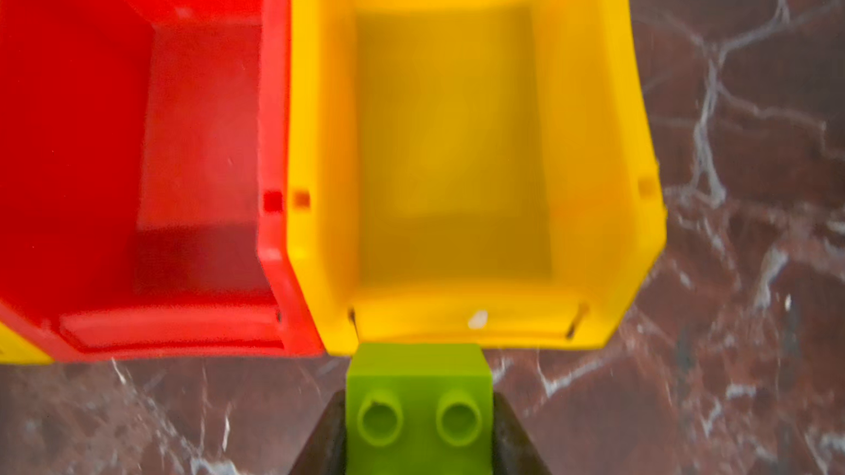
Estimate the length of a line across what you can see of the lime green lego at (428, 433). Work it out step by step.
Real size ≈ 3.0 cm
Edges: (347, 433), (492, 433)
Size in the image = 492 − 347 = 145 px
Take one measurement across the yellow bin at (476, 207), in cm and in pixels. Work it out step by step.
Real size ≈ 12.0 cm
Edges: (291, 109), (643, 109)
Size in the image = 643 − 291 = 352 px
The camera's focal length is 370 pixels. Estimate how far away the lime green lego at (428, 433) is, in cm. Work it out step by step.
Distance = focal length × real size / size in the image = 370 × 3.0 / 145 = 7.7 cm
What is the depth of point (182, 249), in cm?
19.7
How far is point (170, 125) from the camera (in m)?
0.208
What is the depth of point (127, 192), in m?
0.198
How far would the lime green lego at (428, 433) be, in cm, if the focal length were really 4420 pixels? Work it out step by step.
Distance = focal length × real size / size in the image = 4420 × 3.0 / 145 = 91.4 cm
